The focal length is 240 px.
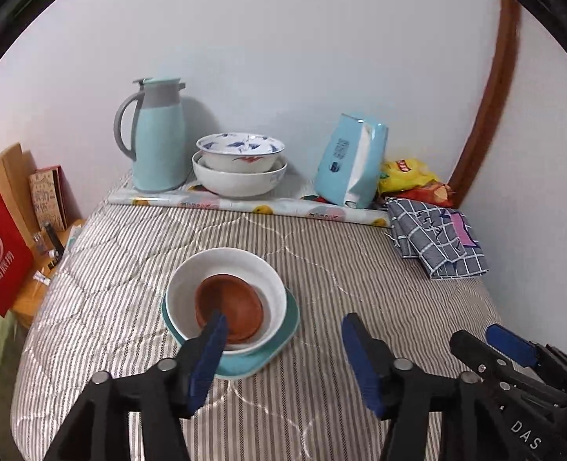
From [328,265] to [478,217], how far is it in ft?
1.905

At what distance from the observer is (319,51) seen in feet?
1.433

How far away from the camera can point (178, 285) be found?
0.743ft

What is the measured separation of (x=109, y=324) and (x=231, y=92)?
0.513 m

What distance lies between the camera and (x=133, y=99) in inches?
13.41

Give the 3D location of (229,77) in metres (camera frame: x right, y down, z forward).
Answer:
(-0.121, -0.351, 0.460)

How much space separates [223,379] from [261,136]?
1.625 feet

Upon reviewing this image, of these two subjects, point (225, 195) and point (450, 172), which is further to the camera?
point (450, 172)

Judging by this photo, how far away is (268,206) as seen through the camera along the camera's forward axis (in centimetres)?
45.0

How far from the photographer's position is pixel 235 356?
19.4 centimetres

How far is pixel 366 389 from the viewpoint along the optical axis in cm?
7.0

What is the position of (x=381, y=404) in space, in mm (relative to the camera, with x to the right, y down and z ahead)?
(32, 55, 58)

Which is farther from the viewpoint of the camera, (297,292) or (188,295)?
(297,292)

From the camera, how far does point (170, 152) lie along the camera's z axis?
43.3cm

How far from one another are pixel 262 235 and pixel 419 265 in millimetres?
319

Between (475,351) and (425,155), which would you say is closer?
(475,351)

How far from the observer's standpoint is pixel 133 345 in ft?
0.737

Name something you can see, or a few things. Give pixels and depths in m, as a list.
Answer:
- white bowl (272, 292): 0.252 m
- upper-centre bowls (239, 164): 0.413 m
- teal plate (288, 328): 0.245 m
